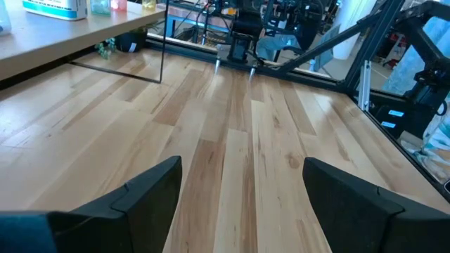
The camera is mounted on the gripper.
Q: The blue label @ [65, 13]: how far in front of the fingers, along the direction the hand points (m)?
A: 0.155
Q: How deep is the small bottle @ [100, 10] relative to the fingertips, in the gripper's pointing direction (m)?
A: 0.216
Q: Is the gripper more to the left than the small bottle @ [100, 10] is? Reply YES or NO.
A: NO.
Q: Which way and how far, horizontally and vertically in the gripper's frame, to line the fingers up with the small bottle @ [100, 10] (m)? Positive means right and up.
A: -0.167, 0.097
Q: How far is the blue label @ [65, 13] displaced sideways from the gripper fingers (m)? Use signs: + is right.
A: -0.173
